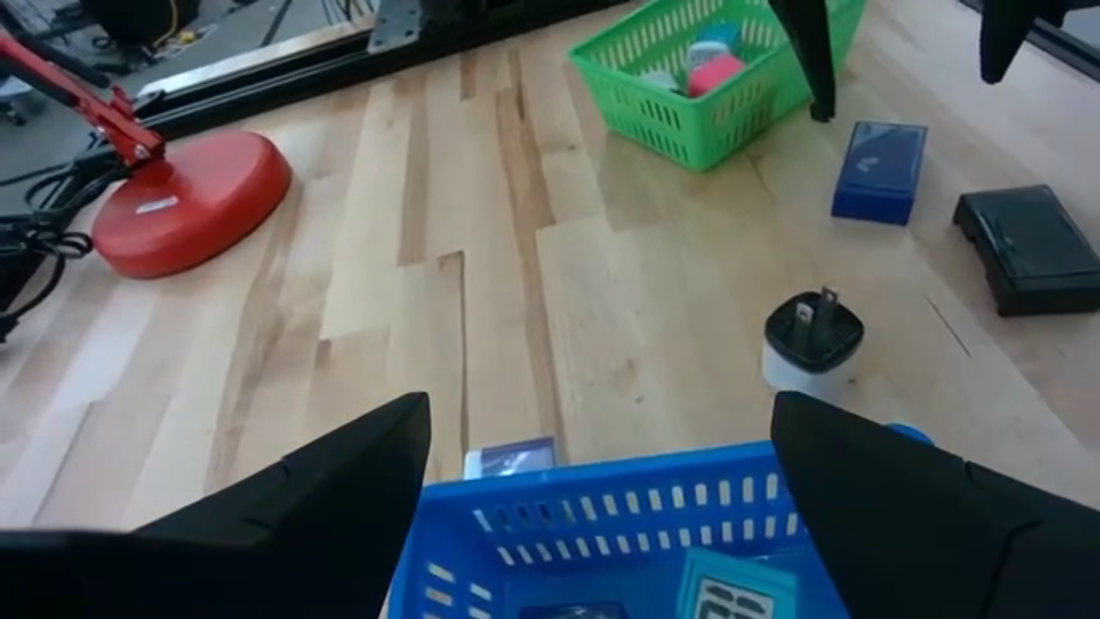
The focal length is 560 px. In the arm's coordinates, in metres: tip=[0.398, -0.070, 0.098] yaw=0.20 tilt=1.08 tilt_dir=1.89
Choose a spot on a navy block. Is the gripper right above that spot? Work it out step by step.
Navy block: pixel (880, 172)
Going straight down, the gripper lands at: (657, 577)
Gap right in the picture: about 0.132 m
Gap up in the picture: about 0.172 m
Picture right, in the arm's axes = (cos(yaw), sin(yaw)) = (cos(0.20), sin(0.20)) = (0.980, 0.199)
Picture up, in the arm's axes = (-sin(yaw), cos(yaw)) = (-0.199, 0.980)
Move = gap right * picture right + gap up * picture up = 0.132 * (0.980, 0.199) + 0.172 * (-0.199, 0.980) = (0.095, 0.195) m
Target = tip + move = (0.398, -0.070) + (0.095, 0.195) = (0.493, 0.125) m
Length of the move = sqrt(0.095^2 + 0.195^2) = 0.217 m
Lined up (within 0.02 m)? 0.217 >= 0.02, so no
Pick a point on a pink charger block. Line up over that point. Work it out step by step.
Pink charger block: pixel (708, 69)
Going straight down, the gripper lands at: (657, 577)
Gap right in the picture: about 0.069 m
Gap up in the picture: about 0.274 m
Picture right, in the arm's axes = (cos(yaw), sin(yaw)) = (cos(0.20), sin(0.20)) = (0.980, 0.199)
Picture up, in the arm's axes = (-sin(yaw), cos(yaw)) = (-0.199, 0.980)
Move = gap right * picture right + gap up * picture up = 0.069 * (0.980, 0.199) + 0.274 * (-0.199, 0.980) = (0.013, 0.282) m
Target = tip + move = (0.398, -0.070) + (0.013, 0.282) = (0.411, 0.212) m
Length of the move = sqrt(0.013^2 + 0.282^2) = 0.282 m
Lined up already (within 0.02 m)? 0.282 >= 0.02, so no
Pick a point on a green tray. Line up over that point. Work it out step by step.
Green tray: pixel (700, 128)
Going straight down, the gripper lands at: (657, 577)
Gap right in the picture: about 0.052 m
Gap up in the picture: about 0.213 m
Picture right, in the arm's axes = (cos(yaw), sin(yaw)) = (cos(0.20), sin(0.20)) = (0.980, 0.199)
Picture up, in the arm's axes = (-sin(yaw), cos(yaw)) = (-0.199, 0.980)
Move = gap right * picture right + gap up * picture up = 0.052 * (0.980, 0.199) + 0.213 * (-0.199, 0.980) = (0.009, 0.219) m
Target = tip + move = (0.398, -0.070) + (0.009, 0.219) = (0.407, 0.149) m
Length of the move = sqrt(0.009^2 + 0.219^2) = 0.219 m
Lined up already (within 0.02 m)? 0.219 >= 0.02, so no
